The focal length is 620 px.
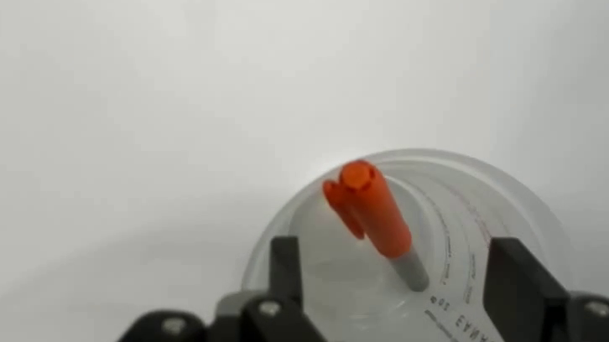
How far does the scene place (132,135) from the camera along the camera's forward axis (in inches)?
10.70

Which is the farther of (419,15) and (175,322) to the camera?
(419,15)

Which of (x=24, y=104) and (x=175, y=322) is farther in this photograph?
(x=24, y=104)

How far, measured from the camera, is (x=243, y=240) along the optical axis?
0.902ft

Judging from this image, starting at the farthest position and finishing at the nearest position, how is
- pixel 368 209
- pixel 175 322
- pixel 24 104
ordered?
pixel 24 104 → pixel 368 209 → pixel 175 322

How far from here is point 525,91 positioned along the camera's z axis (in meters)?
0.274

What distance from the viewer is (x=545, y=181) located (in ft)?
0.903

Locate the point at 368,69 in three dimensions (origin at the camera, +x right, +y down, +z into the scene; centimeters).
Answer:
(2.8, -4.4, 27.2)

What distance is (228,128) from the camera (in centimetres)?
27.2

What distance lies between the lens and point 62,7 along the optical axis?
26.8cm

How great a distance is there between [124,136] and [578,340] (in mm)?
212

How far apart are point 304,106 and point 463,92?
69 millimetres

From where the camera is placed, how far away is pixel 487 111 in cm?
27.4

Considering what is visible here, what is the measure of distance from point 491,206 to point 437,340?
0.214 ft

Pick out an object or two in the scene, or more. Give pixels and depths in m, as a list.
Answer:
- marker (382, 217): 0.171 m

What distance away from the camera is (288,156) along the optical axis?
0.273m

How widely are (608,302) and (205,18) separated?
0.199 m

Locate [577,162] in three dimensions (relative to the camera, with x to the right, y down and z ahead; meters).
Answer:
(0.119, -0.004, 0.275)
